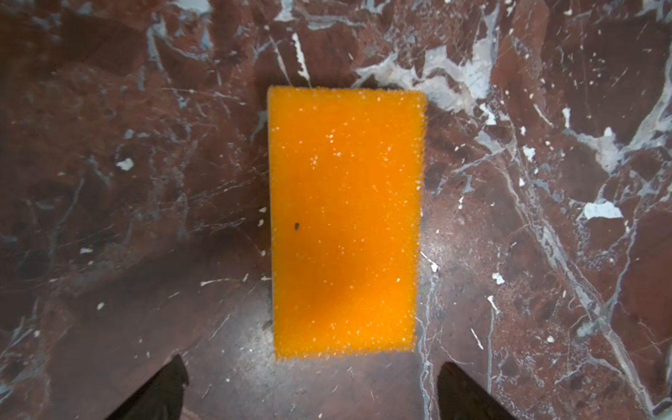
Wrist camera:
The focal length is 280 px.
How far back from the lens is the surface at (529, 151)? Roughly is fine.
7 inches from the camera.

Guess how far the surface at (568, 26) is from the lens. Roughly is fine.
The camera is 7 inches from the surface at (568, 26).

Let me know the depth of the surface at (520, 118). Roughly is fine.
Roughly 6 inches from the viewpoint.

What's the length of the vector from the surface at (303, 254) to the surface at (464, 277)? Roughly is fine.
Roughly 4 inches.

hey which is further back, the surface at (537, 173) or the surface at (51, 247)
That's the surface at (537, 173).

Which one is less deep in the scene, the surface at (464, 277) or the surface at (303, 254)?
Closer: the surface at (303, 254)

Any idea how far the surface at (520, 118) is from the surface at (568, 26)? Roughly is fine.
Around 2 inches.

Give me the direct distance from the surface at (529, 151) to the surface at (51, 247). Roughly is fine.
Roughly 10 inches in a straight line.

